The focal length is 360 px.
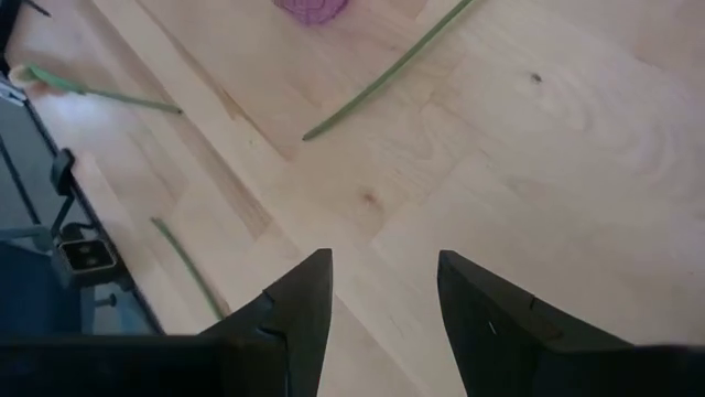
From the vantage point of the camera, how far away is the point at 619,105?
0.625 feet

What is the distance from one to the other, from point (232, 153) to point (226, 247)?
8.5 centimetres

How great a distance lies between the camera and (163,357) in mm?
34

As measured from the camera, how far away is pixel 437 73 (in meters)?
0.24

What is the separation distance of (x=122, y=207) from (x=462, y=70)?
38.3 centimetres

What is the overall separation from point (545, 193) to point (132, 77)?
426mm

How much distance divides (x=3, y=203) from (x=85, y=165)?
96.37 inches

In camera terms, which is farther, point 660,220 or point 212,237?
point 212,237

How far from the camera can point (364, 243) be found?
260 mm

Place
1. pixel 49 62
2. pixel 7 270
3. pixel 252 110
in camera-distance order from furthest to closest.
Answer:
1. pixel 7 270
2. pixel 49 62
3. pixel 252 110

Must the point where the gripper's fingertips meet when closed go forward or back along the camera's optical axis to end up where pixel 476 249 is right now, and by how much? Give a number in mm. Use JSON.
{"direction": "forward", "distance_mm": 115}

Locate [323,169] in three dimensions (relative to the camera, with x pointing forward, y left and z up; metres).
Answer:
(0.277, 0.024, 0.024)

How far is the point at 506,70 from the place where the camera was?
0.712 ft

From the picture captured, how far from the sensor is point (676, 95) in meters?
0.18

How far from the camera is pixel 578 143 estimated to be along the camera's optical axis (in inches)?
7.84

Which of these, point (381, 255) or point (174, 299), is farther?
point (174, 299)

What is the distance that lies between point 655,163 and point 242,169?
11.33 inches

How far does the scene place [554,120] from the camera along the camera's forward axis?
0.672ft

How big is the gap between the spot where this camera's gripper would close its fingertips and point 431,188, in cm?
13.8

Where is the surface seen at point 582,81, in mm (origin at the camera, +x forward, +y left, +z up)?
(199, -129, 67)

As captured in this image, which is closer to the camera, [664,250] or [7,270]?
[664,250]

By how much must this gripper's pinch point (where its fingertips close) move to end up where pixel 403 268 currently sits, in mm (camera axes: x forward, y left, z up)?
(137, -24, -28)

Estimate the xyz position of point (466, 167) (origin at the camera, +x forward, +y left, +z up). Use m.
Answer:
(0.227, -0.072, 0.021)

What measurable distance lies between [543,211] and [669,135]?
70mm

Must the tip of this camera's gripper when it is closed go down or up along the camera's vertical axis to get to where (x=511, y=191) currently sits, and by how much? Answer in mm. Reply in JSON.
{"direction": "up", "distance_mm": 24}

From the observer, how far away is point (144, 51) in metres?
0.38

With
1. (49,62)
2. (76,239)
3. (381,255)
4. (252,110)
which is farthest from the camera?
(49,62)
